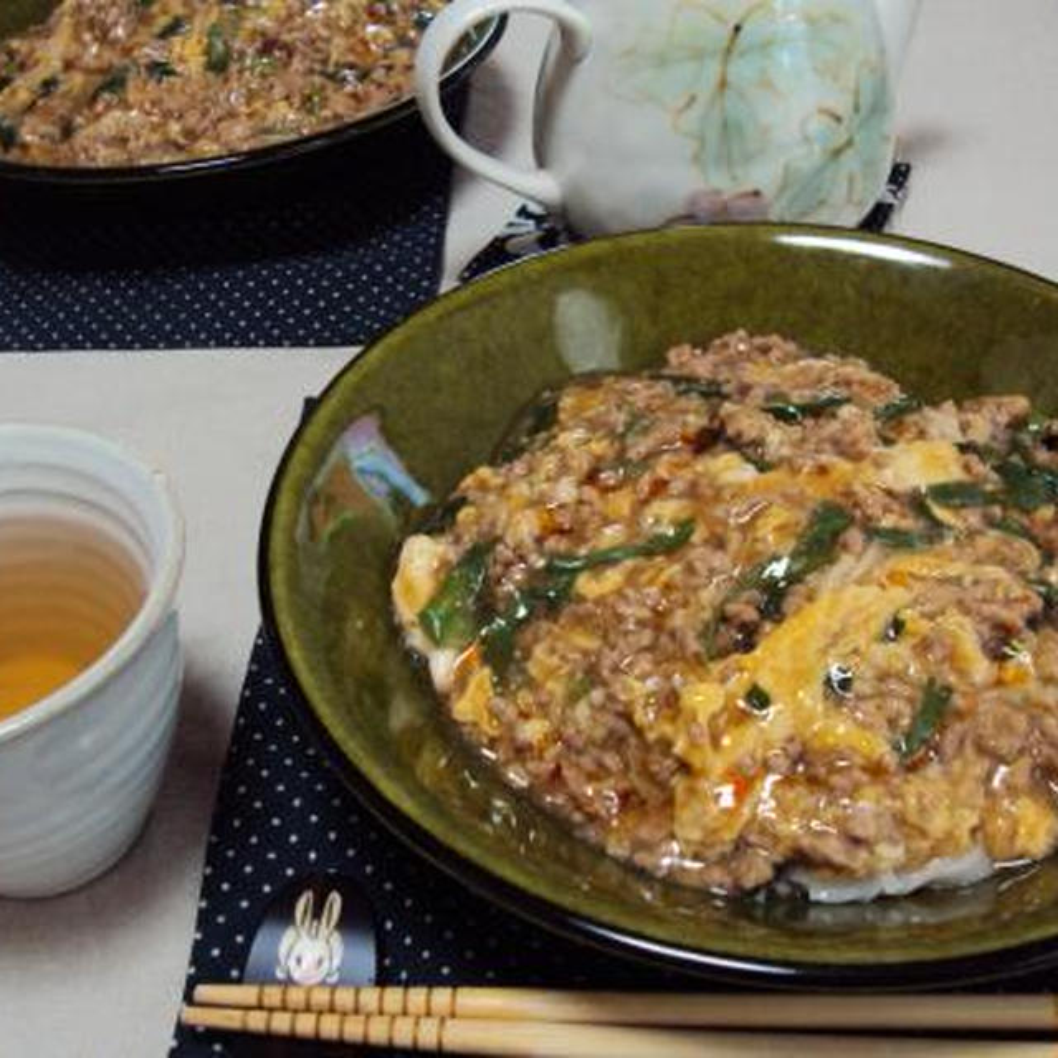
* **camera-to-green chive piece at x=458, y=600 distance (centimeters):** 53
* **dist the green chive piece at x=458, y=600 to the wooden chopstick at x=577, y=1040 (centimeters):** 12
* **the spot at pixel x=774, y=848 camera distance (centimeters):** 47
